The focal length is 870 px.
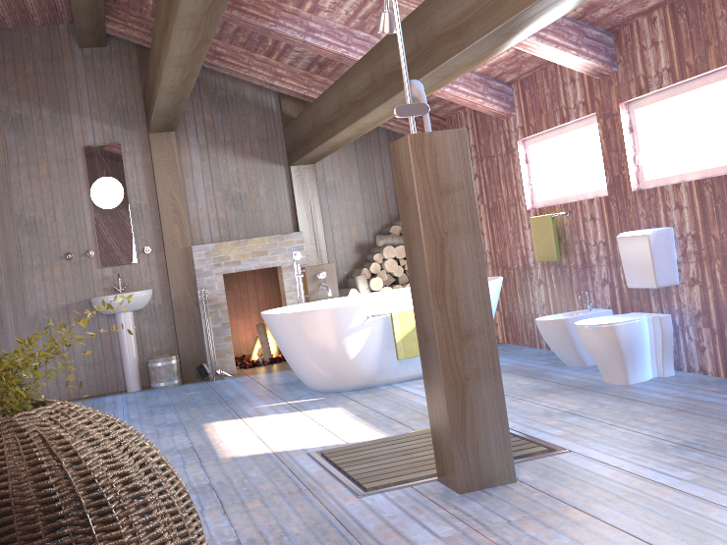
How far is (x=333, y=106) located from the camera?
698 cm

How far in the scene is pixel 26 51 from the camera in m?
8.25

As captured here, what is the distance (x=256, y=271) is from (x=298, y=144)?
2.14 meters

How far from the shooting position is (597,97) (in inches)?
235

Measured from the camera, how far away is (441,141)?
3.57 m

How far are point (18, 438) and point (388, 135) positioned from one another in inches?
297

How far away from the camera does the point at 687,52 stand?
197 inches

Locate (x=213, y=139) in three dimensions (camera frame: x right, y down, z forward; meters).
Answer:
(-1.52, -1.34, 8.74)

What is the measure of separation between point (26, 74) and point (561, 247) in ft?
17.4

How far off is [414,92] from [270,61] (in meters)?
4.61

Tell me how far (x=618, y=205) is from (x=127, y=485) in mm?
4594

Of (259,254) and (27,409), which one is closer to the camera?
(27,409)

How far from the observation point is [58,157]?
8.32 metres

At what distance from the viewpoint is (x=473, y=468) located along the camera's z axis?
3595 millimetres

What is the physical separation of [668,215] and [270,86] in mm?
4278

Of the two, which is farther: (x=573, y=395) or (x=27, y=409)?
(x=573, y=395)

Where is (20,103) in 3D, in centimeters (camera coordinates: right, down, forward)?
(-330, -163, 823)

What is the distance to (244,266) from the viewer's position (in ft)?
28.2

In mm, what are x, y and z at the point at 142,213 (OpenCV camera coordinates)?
(-2183, -583, 8542)

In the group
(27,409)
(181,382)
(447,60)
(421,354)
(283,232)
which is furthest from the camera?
(283,232)

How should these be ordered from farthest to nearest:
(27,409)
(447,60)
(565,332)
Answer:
1. (565,332)
2. (447,60)
3. (27,409)

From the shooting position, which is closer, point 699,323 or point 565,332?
point 699,323

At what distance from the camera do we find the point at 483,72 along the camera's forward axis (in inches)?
277
